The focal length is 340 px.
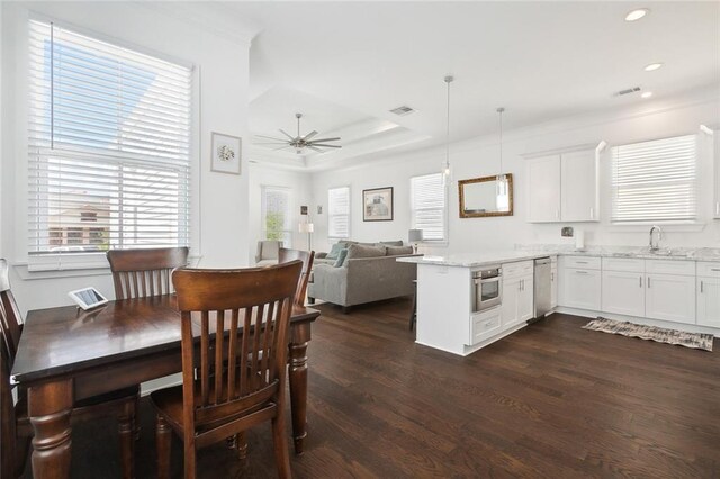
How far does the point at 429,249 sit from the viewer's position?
275 inches

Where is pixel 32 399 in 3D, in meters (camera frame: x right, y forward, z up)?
(-0.99, 1.03, -0.48)

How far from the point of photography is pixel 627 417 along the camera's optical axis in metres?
2.15

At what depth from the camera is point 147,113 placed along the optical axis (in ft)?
8.20

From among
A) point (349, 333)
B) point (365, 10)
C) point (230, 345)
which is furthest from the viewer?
point (349, 333)

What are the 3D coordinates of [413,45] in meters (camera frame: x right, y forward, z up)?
(0.50, 3.19, 1.81)

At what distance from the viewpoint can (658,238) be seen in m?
4.43

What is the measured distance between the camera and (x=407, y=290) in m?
5.83

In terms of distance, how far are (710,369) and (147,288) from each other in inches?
177

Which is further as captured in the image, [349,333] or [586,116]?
[586,116]

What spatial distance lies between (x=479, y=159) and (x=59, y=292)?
19.7 feet

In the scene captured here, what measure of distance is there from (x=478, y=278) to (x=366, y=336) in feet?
4.57

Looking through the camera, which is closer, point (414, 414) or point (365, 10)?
point (414, 414)

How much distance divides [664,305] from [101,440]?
5.49 m

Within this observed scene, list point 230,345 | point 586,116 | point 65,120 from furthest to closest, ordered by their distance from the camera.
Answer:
1. point 586,116
2. point 65,120
3. point 230,345

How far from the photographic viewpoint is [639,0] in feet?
8.38

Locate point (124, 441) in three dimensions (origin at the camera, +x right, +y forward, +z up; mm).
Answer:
(-1054, 1526, -903)

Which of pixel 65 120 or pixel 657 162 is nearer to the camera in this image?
pixel 65 120

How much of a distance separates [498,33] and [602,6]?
0.74 m

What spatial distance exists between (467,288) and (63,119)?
10.9 feet

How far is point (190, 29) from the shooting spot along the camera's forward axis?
2.69 meters

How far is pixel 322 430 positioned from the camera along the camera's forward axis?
6.65 feet

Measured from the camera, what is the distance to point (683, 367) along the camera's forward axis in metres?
2.95
